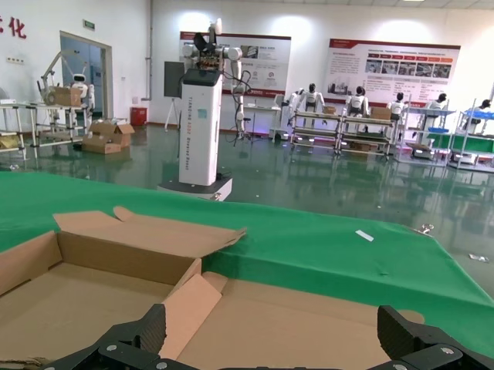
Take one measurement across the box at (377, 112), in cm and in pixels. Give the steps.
Real size: about 35.2 cm
Endpoints: (371, 112), (390, 114)
Size in pixels = sqrt((390 - 371)^2 + (114 - 112)^2) = 19 px
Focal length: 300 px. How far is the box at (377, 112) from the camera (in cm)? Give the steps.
Distance = focal length * real size / size in pixels = 300 * 35.2 / 19 = 555.8 cm
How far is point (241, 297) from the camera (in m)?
0.442
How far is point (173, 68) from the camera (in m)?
6.388
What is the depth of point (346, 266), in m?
0.540
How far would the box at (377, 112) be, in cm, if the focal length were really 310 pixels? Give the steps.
Distance = focal length * real size / size in pixels = 310 * 35.2 / 19 = 574.3 cm
